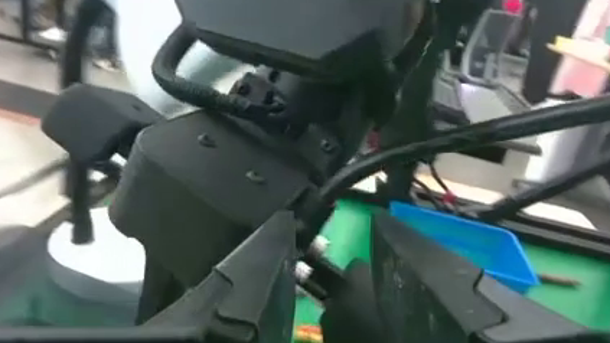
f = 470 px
**Range to the point at (462, 258)?**
Approximately 8.1 centimeters.

**need distance the point at (250, 41) to the point at (9, 312)**
36.4 centimeters or so.

**Roughly how far is the point at (296, 185) from the point at (462, 258) in the actual scene?**
Somewhere around 7.8 centimeters.

**Looking at this photo, what's the depth of the point at (58, 13)?**
That's 407.3 centimeters.

